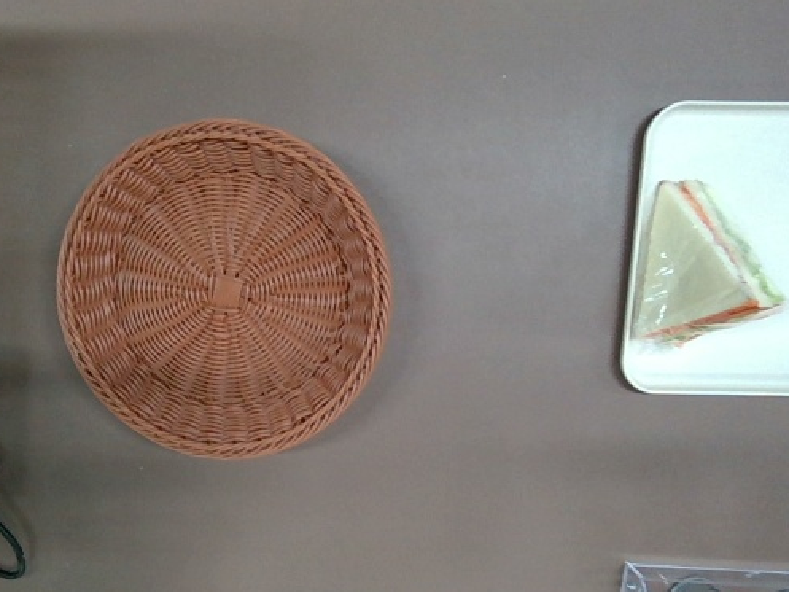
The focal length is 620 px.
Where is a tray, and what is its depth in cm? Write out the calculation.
Location: (754, 145)
Endpoints: (718, 101), (718, 395)
Size in the image = 395 - 101 = 294 px
True size: about 27.2 cm
Distance = focal length * true size / size in the image = 620 * 27.2 / 294 = 57.4 cm
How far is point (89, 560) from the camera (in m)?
0.64
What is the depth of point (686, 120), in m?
0.55
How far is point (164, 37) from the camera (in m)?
0.55
